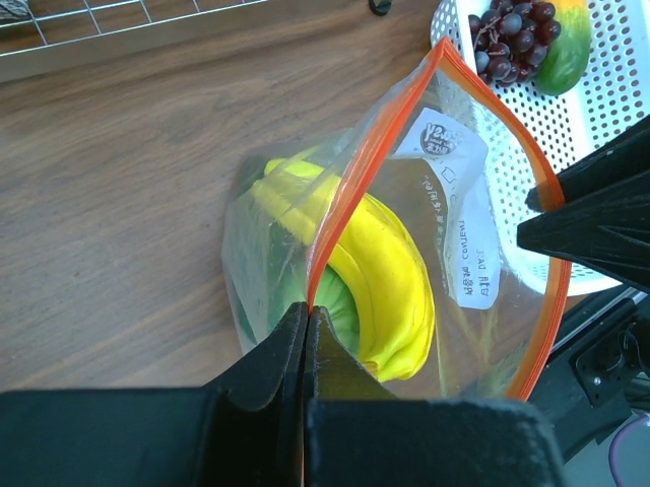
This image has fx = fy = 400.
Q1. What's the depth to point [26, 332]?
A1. It's 0.314 m away.

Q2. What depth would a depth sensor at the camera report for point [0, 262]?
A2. The depth is 0.311 m.

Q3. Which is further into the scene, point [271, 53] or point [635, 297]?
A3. My answer is point [635, 297].

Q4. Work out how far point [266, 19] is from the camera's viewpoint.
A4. I'd estimate 0.381 m.

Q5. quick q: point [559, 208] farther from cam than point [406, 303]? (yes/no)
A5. no

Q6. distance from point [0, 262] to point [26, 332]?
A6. About 0.059 m, straight-line.

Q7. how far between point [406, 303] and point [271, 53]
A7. 0.279 m

